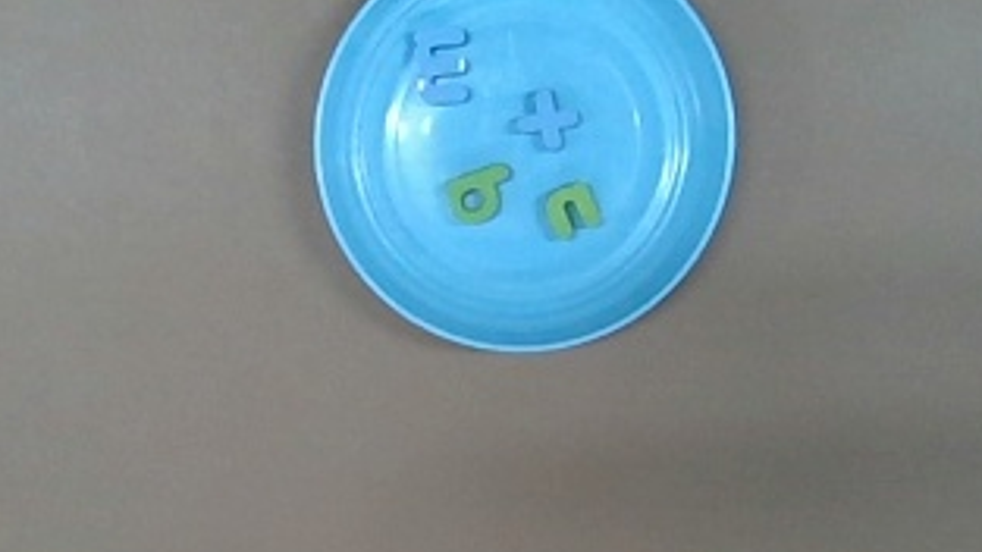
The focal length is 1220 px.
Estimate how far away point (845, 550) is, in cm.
63.1
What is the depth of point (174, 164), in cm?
61.1
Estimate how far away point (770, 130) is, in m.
0.599
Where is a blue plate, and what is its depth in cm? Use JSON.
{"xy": [522, 105], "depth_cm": 59.5}
